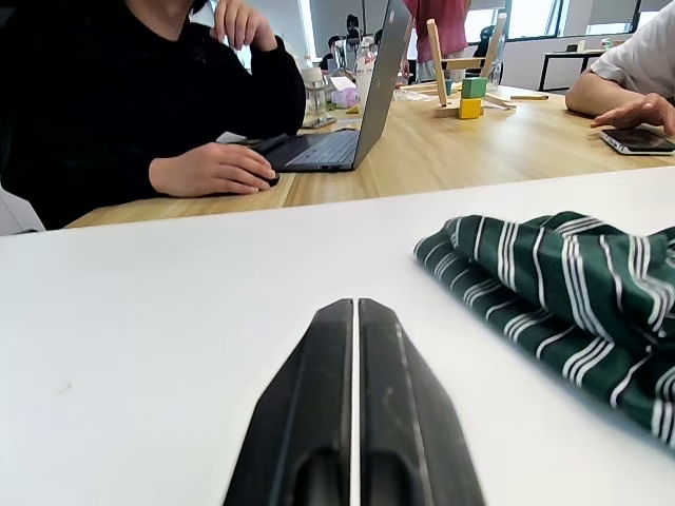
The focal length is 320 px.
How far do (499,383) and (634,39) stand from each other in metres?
0.923

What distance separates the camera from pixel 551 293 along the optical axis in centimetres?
17.7

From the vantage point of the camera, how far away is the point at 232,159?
45.6 cm

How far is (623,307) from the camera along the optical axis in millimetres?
154

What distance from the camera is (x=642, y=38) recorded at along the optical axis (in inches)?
25.15

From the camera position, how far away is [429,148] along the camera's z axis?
0.572 meters

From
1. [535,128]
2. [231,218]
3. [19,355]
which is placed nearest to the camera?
[19,355]

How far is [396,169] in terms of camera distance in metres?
0.484

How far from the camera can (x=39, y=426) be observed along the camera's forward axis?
16.6cm

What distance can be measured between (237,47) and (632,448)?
666 mm

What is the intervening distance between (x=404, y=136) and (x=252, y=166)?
0.364 m

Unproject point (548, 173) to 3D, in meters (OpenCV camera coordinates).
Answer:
(0.270, -0.132, 0.420)

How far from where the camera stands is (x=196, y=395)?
0.173 metres

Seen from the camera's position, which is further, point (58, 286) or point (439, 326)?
point (58, 286)

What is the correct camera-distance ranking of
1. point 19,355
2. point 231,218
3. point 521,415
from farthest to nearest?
point 231,218, point 19,355, point 521,415

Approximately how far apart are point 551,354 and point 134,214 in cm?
48.8

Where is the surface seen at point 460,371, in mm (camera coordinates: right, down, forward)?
(63, 52, 172)

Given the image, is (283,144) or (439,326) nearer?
(439,326)

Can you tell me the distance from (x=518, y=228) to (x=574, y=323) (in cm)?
6.3

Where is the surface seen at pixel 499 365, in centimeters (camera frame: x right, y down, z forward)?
(8.4, 4.9, 17.2)

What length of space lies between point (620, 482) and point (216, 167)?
49.2 centimetres

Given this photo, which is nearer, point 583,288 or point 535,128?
point 583,288

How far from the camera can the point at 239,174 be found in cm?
45.3
